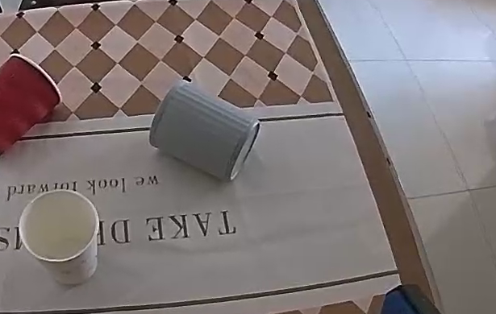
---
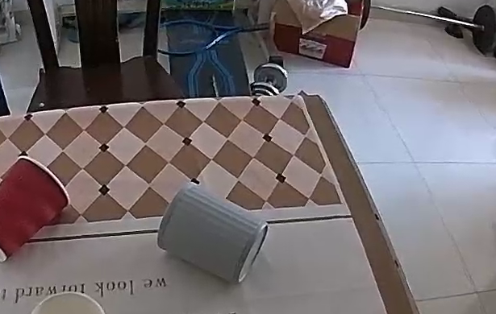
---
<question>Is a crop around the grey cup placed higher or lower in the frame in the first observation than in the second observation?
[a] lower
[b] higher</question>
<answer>b</answer>
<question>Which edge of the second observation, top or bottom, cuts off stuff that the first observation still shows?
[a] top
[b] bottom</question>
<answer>b</answer>
